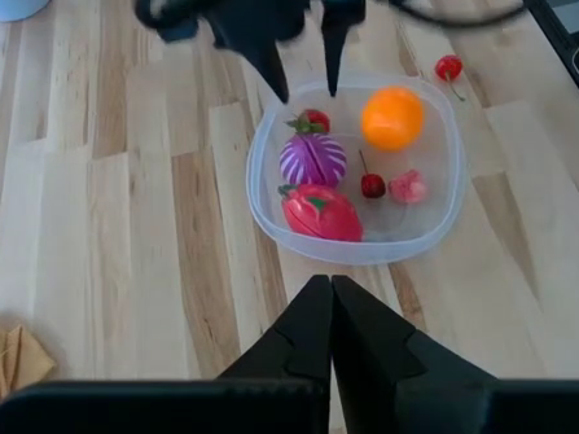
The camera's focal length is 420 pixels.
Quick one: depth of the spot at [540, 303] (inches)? 12.5 inches
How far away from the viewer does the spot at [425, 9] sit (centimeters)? 46.4 centimeters
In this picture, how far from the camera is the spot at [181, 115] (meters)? 0.440 meters
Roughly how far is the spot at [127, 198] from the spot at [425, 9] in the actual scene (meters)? 0.378 meters
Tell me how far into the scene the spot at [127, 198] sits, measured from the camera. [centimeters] 40.6 centimeters
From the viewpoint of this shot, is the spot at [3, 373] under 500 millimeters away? yes
